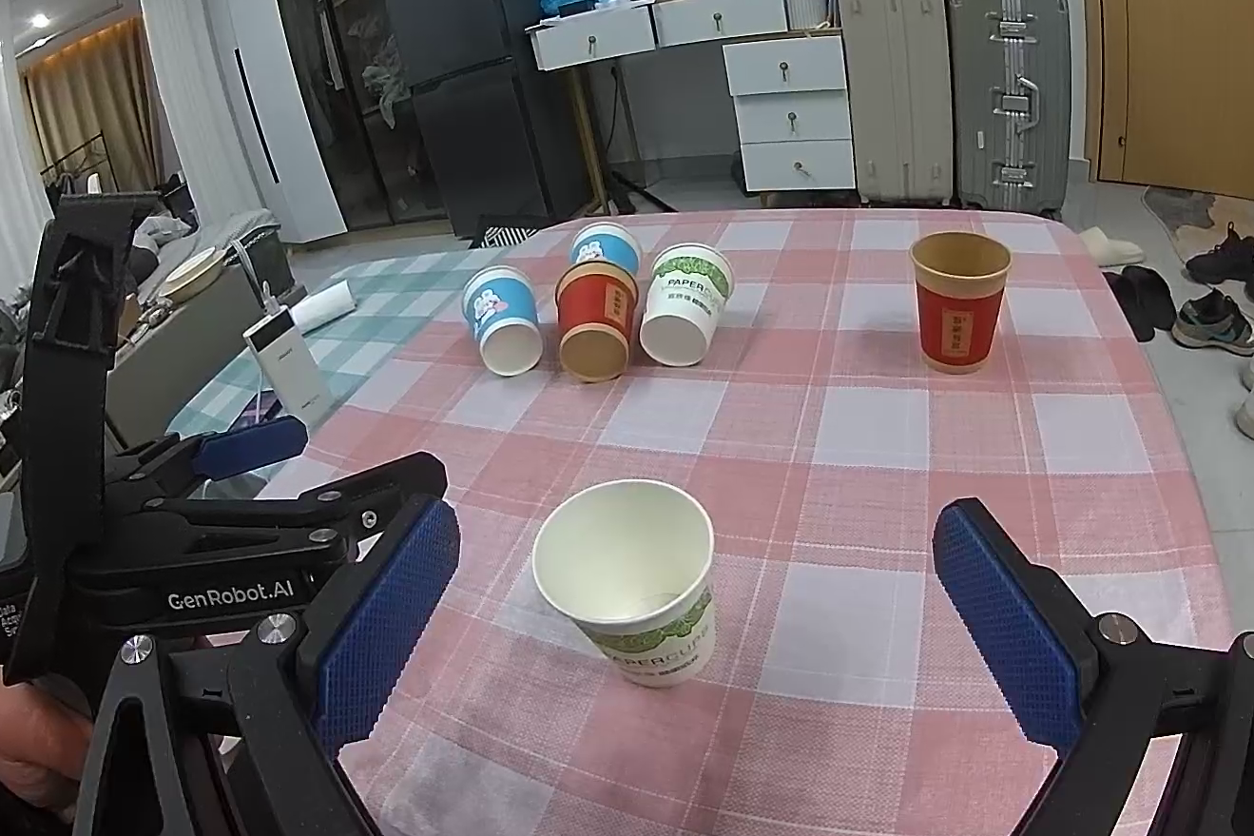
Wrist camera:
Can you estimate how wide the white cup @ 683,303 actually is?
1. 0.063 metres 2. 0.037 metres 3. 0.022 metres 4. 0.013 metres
1.
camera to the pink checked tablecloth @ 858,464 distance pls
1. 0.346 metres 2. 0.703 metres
1.
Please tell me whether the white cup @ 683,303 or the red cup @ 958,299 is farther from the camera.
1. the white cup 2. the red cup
1.
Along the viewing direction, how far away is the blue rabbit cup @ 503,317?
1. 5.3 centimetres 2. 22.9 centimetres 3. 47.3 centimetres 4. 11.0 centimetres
3.
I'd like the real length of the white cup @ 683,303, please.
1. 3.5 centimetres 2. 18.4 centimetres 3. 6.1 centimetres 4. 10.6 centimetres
4.
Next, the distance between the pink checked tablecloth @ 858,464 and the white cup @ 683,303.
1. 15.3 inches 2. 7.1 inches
2.
